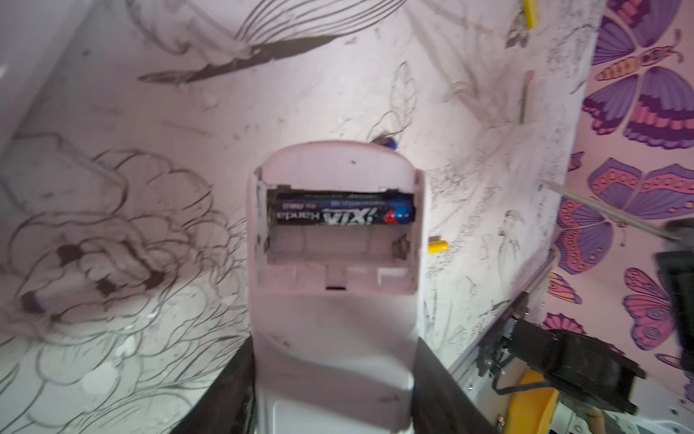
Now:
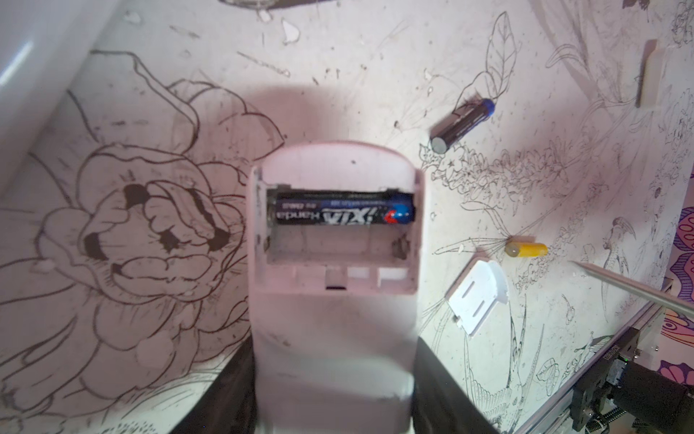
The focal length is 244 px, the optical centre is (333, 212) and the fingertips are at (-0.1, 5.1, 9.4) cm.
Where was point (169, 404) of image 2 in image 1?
[117, 420]
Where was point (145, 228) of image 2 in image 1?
[82, 280]
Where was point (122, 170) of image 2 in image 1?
[54, 234]
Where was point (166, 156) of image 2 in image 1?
[97, 217]
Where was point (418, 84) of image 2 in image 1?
[331, 128]
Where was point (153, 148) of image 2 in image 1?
[83, 212]
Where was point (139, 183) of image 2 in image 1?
[72, 243]
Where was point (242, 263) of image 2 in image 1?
[178, 294]
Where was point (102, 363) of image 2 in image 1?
[48, 399]
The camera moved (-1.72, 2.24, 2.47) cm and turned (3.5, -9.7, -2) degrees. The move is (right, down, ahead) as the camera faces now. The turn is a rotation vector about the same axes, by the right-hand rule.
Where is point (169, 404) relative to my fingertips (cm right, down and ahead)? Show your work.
Match in image 1: (117, 420)
Lens distortion: small
Without the rotation = (117, 420) rotated by (-3.5, 9.7, 2) degrees = (167, 412)
Disparity in y = 412 − 404 = 8 px, too small to triangulate
Depth ≈ 9.5 cm
Right of the camera ≈ -6.4 cm
Down from the camera ≈ 7.0 cm
From the fingertips = (right, down, depth) − fingertips = (-6.4, 7.0, 9.5) − (-0.1, 5.1, 9.4) = (-6.3, 1.9, 0.1) cm
Between the fingers? no
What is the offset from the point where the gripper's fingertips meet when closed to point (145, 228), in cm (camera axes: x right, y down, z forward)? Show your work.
Match in image 1: (82, 280)
Lens distortion: small, but non-square pixels can throw off triangulation
Depth ≈ 8.2 cm
Right of the camera = (x − centre x) × depth / focal length = (145 − 333) × 8.2 / 244 = -6.3 cm
Down from the camera = (y − centre y) × depth / focal length = (228 − 212) × 8.2 / 244 = 0.5 cm
From the fingertips = (right, down, depth) − fingertips = (-6.3, 0.5, 8.2) − (-0.1, 5.1, 9.4) = (-6.2, -4.6, -1.2) cm
Between the fingers? no
